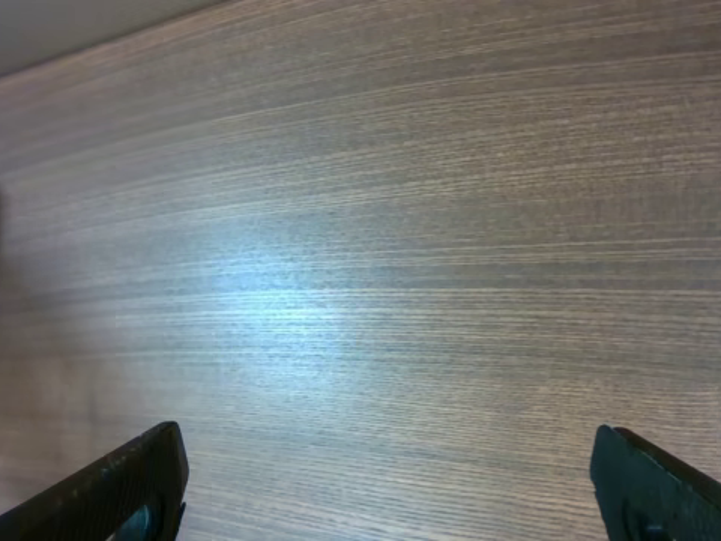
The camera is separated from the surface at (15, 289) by 18.5 inches.
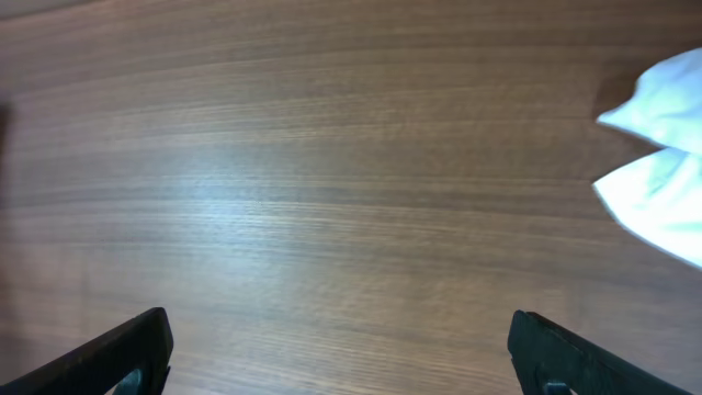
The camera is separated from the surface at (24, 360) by 14.7 inches.
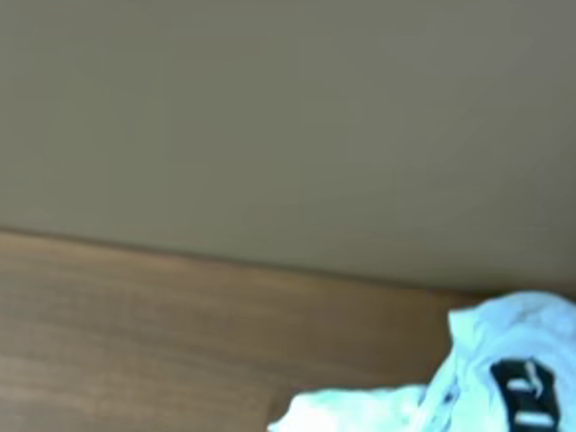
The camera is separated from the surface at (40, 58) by 17.7 inches.
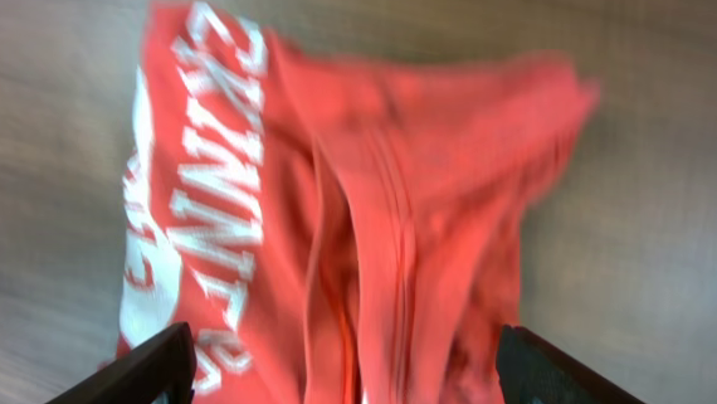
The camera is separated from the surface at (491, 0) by 8.0 inches.
